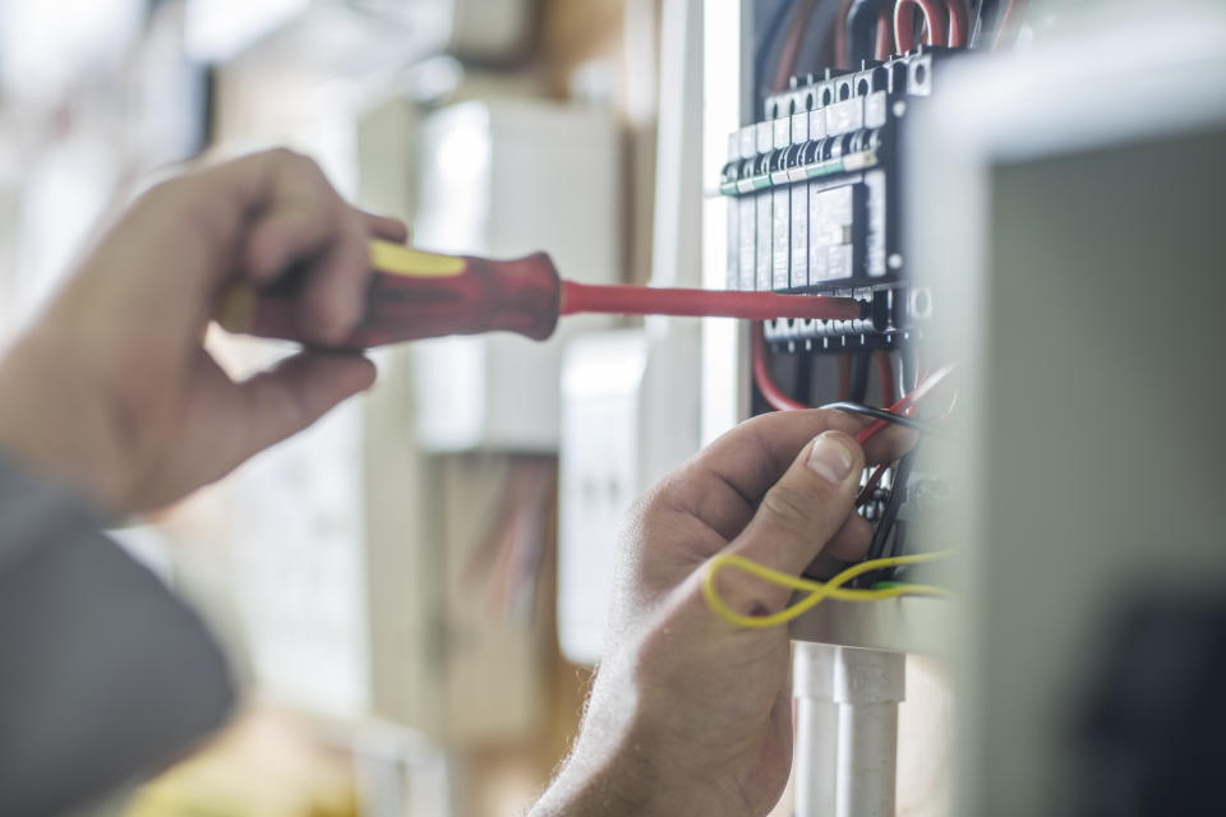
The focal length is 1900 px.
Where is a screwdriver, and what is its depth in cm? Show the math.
Position in the image: (493, 301)
Edges: (222, 301), (856, 301)
Size in pixels = 856 - 222 = 634 px
Physical size ≈ 22.0 cm
Distance = focal length · physical size / size in pixels = 1900 · 22.0 / 634 = 65.9 cm
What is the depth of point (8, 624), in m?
0.53
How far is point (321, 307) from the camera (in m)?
0.63
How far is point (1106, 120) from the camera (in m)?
0.51
